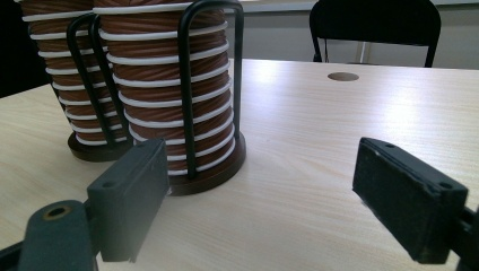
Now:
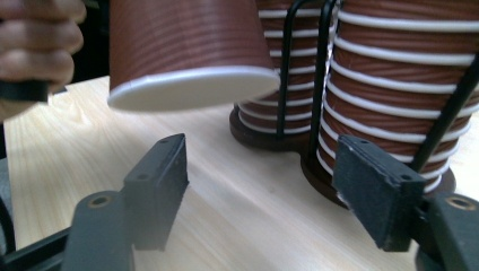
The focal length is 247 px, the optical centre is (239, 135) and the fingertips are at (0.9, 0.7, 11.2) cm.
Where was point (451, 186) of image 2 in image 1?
[246, 148]
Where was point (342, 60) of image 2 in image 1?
[121, 73]
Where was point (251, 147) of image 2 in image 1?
[89, 162]
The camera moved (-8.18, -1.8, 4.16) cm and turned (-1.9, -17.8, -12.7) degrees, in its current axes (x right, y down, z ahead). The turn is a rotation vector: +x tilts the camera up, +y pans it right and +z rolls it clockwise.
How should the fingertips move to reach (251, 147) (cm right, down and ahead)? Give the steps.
Same point in image 1: (89, 162)
Lens distortion: small
With the camera's turn undone = (89, 162) rotated by (1.9, 17.8, 12.7) degrees = (178, 129)
Shift in x = 178 - 251 = -73 px
Pixels from centre = 178 - 239 = -61 px
Depth = (focal length * move right - pixels from centre * move ahead) / shift = (247 * (-8.18) - (-61) * 4.16) / (-73) = (-2020.46 - (-253.76)) / (-73) = -1766.7 / (-73) = 24.2 cm
Right of the camera = (x - centre x) * depth / focal length = (251 - 239) * 24.2 / 247 = 1.2 cm
Down from the camera = (y - centre y) * depth / focal length = (147 - 135) * 24.2 / 247 = 1.2 cm
Offset = (right, down, depth) - fingertips = (1.2, 1.2, 24.2) - (0.9, 0.7, 11.2) = (0.3, 0.5, 13.0) cm
Would closing now pinch that exact spot? no
